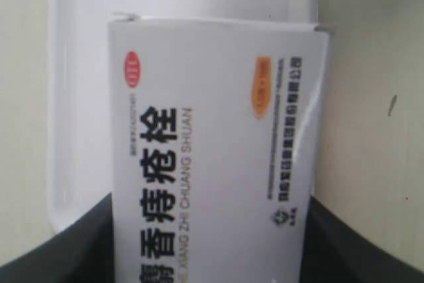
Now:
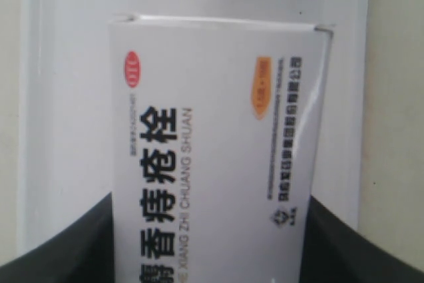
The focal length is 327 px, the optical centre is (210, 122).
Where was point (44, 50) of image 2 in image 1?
[68, 50]
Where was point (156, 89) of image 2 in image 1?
moved
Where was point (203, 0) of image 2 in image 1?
[194, 7]
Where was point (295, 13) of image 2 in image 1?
[266, 16]
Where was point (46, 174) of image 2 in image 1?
[71, 150]
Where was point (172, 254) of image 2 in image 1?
moved
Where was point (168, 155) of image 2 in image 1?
moved
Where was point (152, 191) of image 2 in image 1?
moved
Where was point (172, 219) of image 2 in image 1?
moved
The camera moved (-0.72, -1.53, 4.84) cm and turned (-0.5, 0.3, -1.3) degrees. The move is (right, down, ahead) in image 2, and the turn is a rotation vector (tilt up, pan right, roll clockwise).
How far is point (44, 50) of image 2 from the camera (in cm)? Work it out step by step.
In image 1: (68, 50)
Lens distortion: small
Without the rotation = (68, 50) rotated by (0.5, -0.3, 1.3) degrees = (67, 44)
Parallax in x = 67 - 44 = 23 px
Pixels from centre = 67 - 210 = -143 px
Depth = (focal length * move right - pixels from centre * move ahead) / parallax = (327 * (-0.72) - (-143) * 4.84) / 23 = (-235.44 - (-692.12)) / 23 = 456.68 / 23 = 19.9 cm
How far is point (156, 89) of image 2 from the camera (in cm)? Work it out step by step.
In image 1: it moved, so can't triangulate
Estimated depth ~ 7.9 cm
